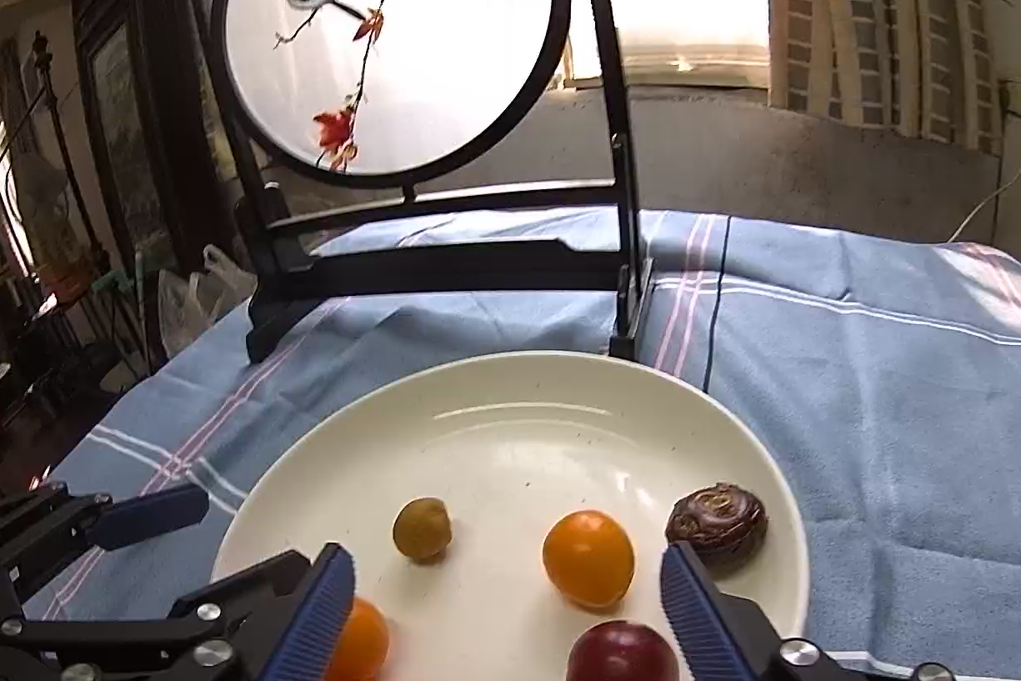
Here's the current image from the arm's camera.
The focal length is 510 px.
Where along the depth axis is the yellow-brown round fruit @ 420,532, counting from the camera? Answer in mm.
218 mm
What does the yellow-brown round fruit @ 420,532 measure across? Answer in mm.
26 mm
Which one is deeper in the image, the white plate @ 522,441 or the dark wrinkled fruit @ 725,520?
the white plate
